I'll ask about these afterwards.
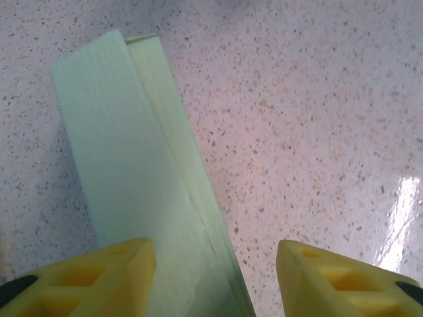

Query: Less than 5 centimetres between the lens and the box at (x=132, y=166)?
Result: No
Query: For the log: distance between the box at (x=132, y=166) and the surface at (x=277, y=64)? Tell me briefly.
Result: Close to 17.4 centimetres.
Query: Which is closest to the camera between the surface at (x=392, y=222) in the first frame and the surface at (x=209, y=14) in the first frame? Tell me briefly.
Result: I'd say the surface at (x=392, y=222) in the first frame.
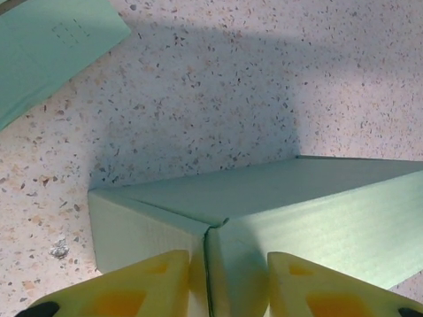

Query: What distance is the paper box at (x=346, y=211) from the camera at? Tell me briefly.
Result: About 11.6 centimetres.
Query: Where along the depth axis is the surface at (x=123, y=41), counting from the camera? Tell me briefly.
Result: Estimated at 17.4 centimetres.
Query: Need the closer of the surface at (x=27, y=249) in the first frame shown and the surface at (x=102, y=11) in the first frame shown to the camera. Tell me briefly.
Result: That would be the surface at (x=27, y=249) in the first frame shown.
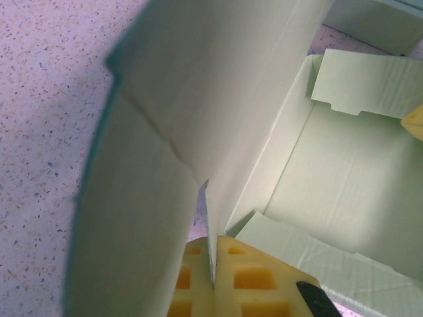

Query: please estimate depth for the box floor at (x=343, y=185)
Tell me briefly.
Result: Its depth is about 20.4 centimetres.
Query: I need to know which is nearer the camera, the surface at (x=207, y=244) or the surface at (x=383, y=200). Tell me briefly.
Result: The surface at (x=207, y=244) is nearer the lens.
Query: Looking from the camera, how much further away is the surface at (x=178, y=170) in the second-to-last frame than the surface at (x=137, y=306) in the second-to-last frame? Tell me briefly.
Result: About 12.4 centimetres further away.
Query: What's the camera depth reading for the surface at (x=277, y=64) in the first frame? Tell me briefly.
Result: Somewhere near 22.5 centimetres.
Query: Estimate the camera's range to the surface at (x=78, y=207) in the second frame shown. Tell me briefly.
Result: The surface at (x=78, y=207) in the second frame shown sits about 16.6 centimetres away.
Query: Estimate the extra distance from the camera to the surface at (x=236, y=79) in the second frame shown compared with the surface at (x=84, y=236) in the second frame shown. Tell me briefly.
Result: The surface at (x=236, y=79) in the second frame shown sits 4.9 centimetres further back.
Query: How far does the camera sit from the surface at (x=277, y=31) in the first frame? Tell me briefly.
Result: Approximately 23.4 centimetres.
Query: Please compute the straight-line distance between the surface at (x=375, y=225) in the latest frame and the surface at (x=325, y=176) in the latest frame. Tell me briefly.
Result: They're about 5.1 centimetres apart.
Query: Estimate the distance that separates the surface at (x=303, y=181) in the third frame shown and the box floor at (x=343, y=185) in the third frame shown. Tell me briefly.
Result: About 3.2 centimetres apart.
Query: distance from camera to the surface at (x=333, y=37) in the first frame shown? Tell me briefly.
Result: I'd say 22.5 centimetres.
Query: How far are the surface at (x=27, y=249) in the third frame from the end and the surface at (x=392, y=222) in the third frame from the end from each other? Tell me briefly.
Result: It comes to 28.3 centimetres.
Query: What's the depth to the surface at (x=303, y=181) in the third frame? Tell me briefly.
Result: It's about 20.7 centimetres away.
